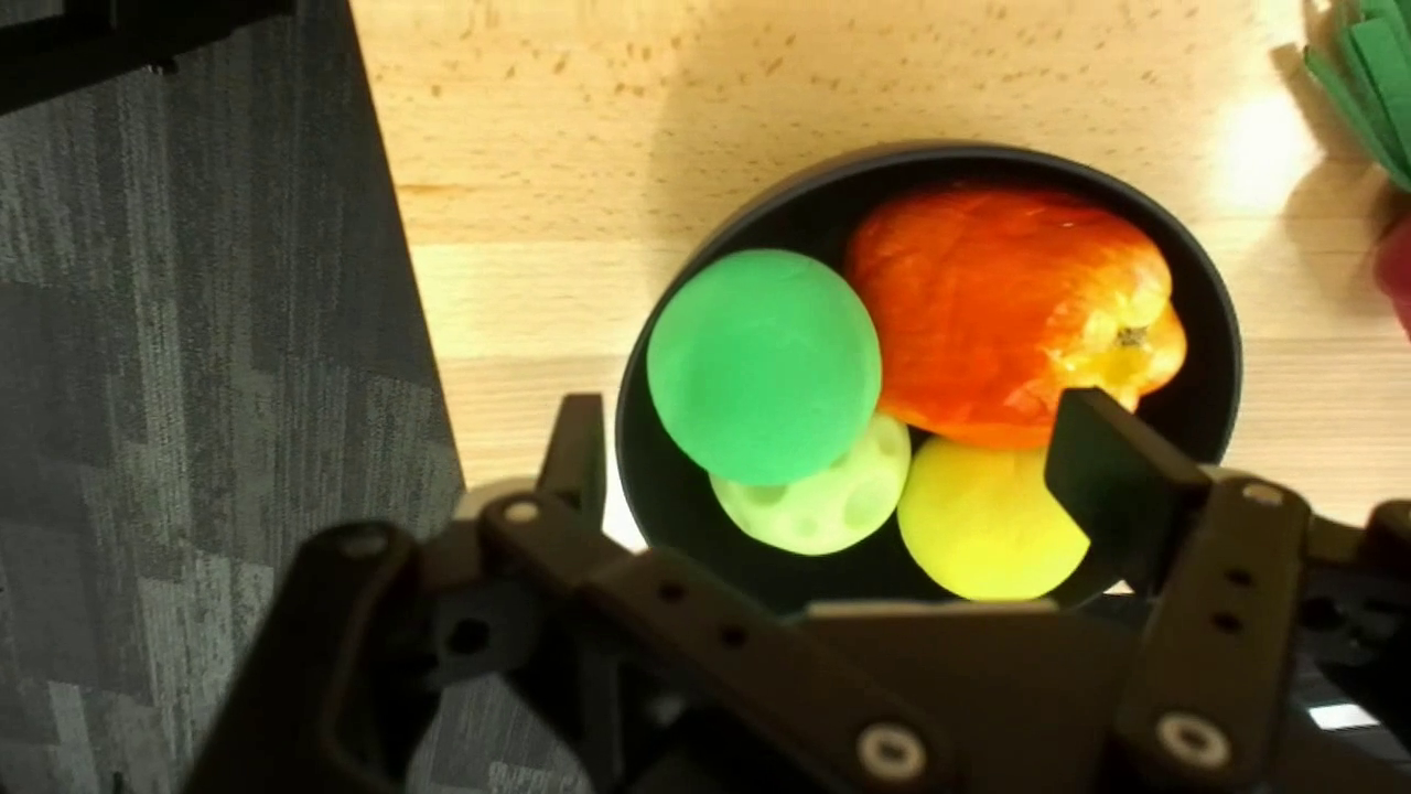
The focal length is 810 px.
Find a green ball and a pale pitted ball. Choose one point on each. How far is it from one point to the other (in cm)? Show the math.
Green ball: pixel (764, 358), depth ≈ 18.7 cm
Pale pitted ball: pixel (827, 501), depth ≈ 23.1 cm
Difference in the image plane ≈ 4.4 cm
Depth difference = 23.1 - 18.7 = 4.4 cm
Distance = √(difference in the image plane² + depth difference²) = √(4.4² + 4.4²) = 6.2 cm
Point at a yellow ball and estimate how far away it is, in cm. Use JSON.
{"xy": [981, 523], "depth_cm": 23.6}
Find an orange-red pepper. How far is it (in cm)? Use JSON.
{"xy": [992, 314], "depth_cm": 18.9}
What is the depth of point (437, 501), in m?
1.448
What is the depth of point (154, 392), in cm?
134.3
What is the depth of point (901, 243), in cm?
20.3
